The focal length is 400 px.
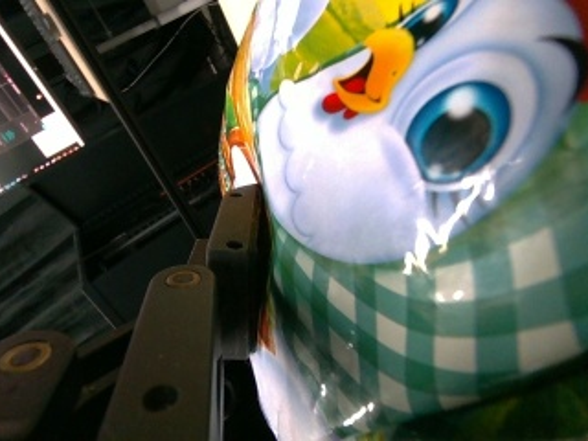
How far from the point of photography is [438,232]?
0.06 m

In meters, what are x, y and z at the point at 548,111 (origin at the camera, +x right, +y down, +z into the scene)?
(0.033, -0.014, 0.052)

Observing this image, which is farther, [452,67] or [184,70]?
[184,70]

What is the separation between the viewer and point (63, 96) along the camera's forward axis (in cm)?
159.8

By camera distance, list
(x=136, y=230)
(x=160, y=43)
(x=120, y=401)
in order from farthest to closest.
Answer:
(x=136, y=230), (x=160, y=43), (x=120, y=401)

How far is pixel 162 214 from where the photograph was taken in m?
2.02

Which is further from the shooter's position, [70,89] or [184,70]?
[184,70]

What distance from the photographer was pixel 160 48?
5.749 ft

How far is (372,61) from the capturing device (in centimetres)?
6.7

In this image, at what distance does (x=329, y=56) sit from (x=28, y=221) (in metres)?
2.30

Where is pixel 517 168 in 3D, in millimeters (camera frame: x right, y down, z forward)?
(30, -7, 54)

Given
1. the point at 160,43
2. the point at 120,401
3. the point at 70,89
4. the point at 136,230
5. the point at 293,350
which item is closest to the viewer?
the point at 120,401

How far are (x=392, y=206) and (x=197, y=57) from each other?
6.608ft

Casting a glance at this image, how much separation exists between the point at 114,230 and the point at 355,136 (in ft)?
6.91

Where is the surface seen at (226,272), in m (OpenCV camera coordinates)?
(-0.015, 0.012, 0.089)

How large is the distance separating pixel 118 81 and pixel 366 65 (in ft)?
6.45

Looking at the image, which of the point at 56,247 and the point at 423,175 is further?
the point at 56,247

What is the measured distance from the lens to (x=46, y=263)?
6.736ft

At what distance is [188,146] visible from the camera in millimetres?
1887

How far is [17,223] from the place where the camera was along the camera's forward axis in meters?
1.93

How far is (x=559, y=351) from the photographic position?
54 millimetres

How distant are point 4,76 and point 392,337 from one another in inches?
67.18
